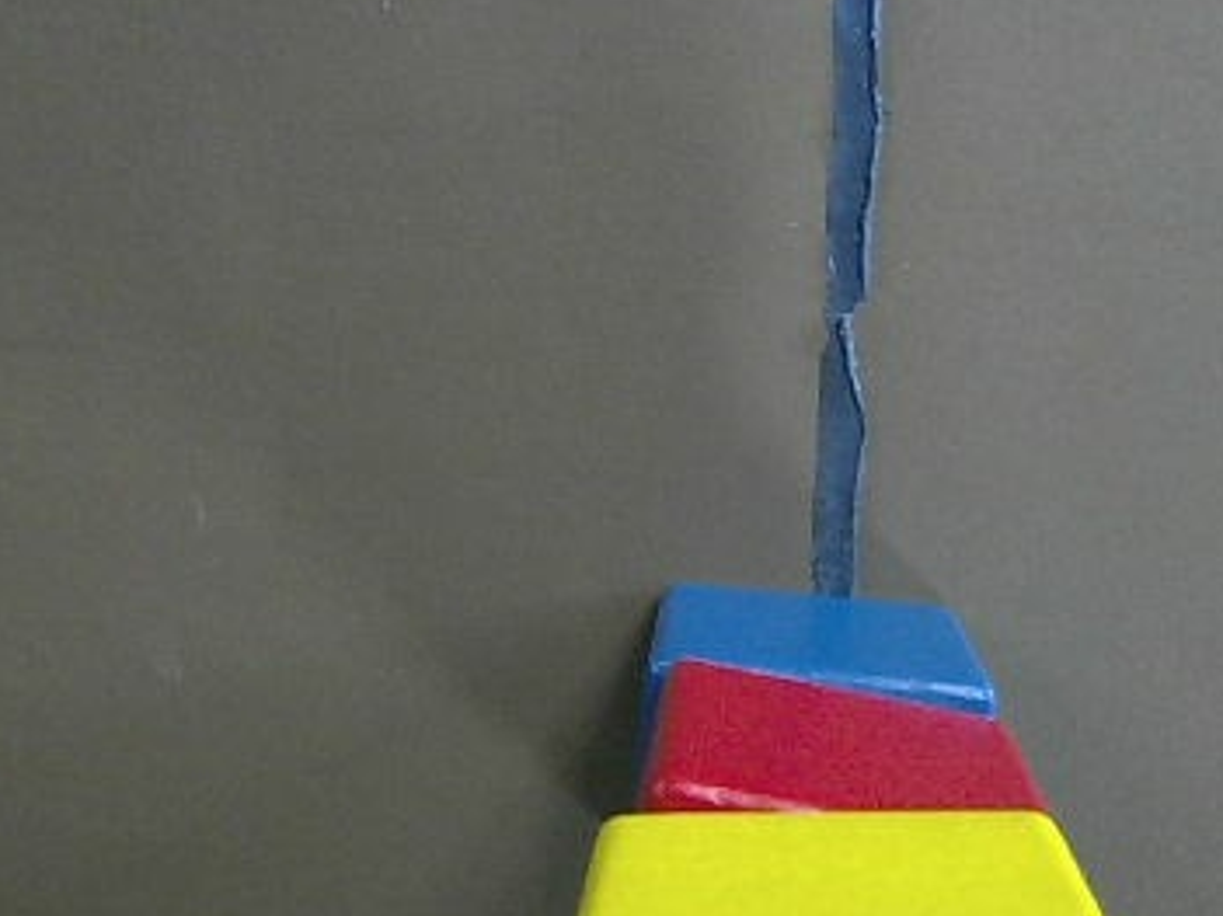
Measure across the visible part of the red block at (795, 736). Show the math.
Physical span: about 4.8 cm
Edge pixels: (656, 736), (1008, 736)
Span in pixels = 1008 - 656 = 352 px
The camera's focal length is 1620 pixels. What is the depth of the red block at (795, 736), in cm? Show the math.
Distance = focal length * physical span / span in pixels = 1620 * 4.8 / 352 = 22.1 cm
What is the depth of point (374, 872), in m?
0.282
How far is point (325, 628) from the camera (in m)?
0.279
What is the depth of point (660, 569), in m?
0.280
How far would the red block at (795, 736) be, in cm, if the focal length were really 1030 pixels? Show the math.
Distance = focal length * physical span / span in pixels = 1030 * 4.8 / 352 = 14.0 cm
